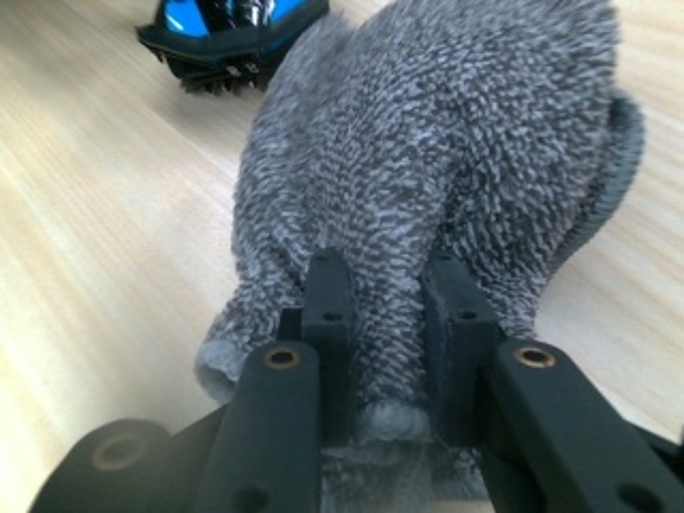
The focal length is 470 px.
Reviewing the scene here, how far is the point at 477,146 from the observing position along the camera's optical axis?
0.087 m

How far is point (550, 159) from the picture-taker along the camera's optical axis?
8.6 cm

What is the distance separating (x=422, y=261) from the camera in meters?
0.086

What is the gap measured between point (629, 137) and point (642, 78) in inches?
3.88

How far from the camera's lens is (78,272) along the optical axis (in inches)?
6.42

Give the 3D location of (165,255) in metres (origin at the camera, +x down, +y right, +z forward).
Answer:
(0.000, -0.062, 0.162)

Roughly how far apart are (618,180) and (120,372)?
14.7 centimetres

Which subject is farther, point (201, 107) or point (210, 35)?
point (201, 107)

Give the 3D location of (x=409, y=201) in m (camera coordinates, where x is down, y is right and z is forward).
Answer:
(-0.010, 0.012, 0.086)

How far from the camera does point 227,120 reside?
0.607ft

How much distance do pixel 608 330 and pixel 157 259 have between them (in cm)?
14.7

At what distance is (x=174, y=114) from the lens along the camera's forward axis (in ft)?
0.621

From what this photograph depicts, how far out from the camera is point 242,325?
9.2 cm

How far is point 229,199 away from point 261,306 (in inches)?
3.35

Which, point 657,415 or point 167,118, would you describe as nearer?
point 657,415

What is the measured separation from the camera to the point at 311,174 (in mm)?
98

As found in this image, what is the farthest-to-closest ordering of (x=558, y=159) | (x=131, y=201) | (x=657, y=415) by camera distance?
(x=131, y=201), (x=657, y=415), (x=558, y=159)
